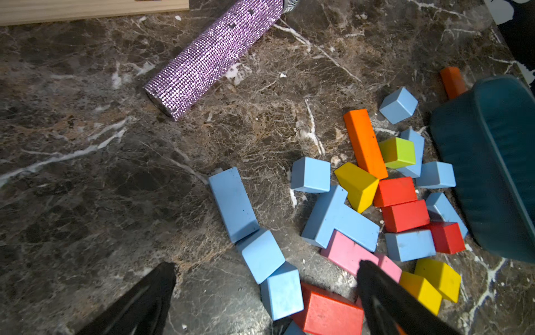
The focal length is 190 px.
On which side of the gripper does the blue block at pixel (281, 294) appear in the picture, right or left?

right

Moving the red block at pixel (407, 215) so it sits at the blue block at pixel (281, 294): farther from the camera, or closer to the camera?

closer

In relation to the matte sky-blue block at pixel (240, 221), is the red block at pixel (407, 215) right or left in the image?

right

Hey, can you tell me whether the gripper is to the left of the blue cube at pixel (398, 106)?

yes

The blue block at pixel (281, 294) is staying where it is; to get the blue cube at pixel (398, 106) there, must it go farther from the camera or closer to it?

closer

